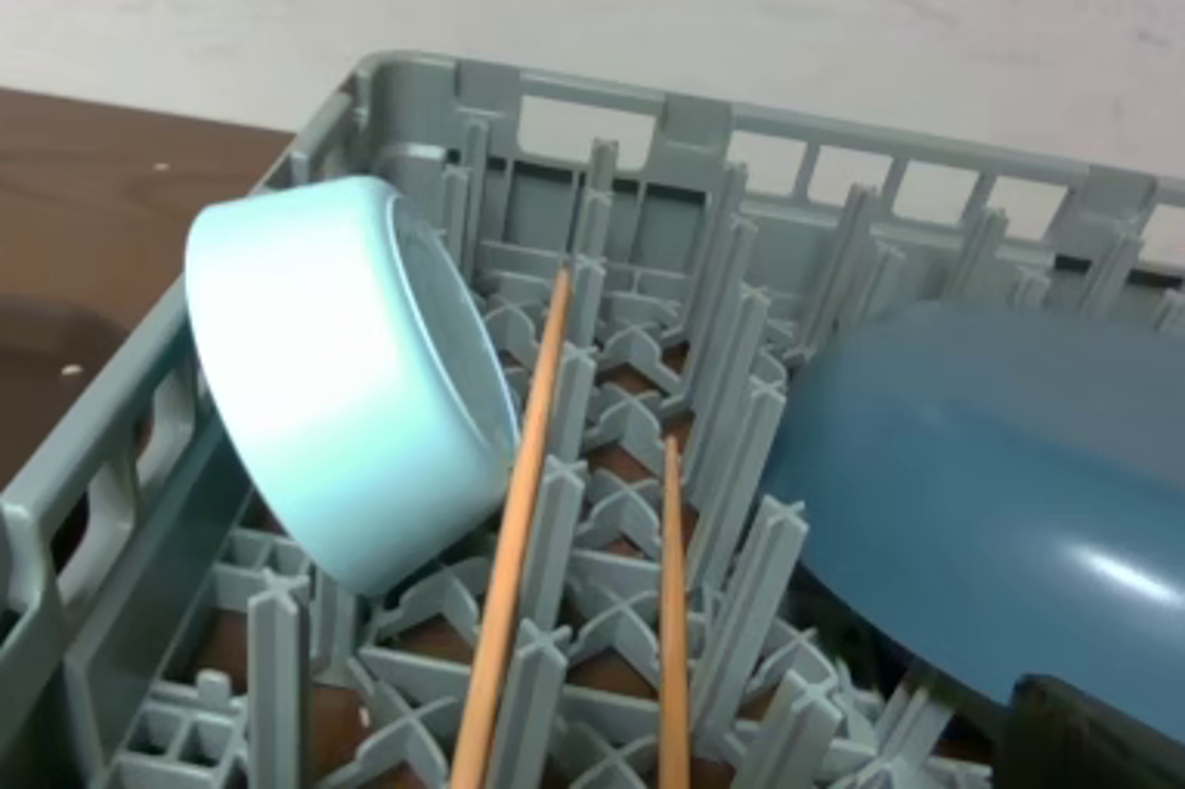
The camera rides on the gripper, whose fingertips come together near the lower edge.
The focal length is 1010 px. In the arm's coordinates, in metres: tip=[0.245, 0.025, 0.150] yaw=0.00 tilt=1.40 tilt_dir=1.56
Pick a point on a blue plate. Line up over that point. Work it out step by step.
Blue plate: pixel (1124, 518)
Where the gripper would land: below the picture
Gap right in the picture: about 0.146 m
Gap up in the picture: about 0.111 m
Picture right, in the arm's axes = (cos(yaw), sin(yaw)) = (cos(0.00), sin(0.00)) = (1.000, 0.000)
Picture up, in the arm's axes = (-sin(yaw), cos(yaw)) = (0.000, 1.000)
Move = gap right * picture right + gap up * picture up = 0.146 * (1.000, 0.000) + 0.111 * (0.000, 1.000) = (0.146, 0.111) m
Goal = tip + move = (0.245, 0.025) + (0.146, 0.111) = (0.391, 0.136) m
Length of the move = sqrt(0.146^2 + 0.111^2) = 0.183 m
Already lined up (within 0.02 m)? 0.183 >= 0.02, so no
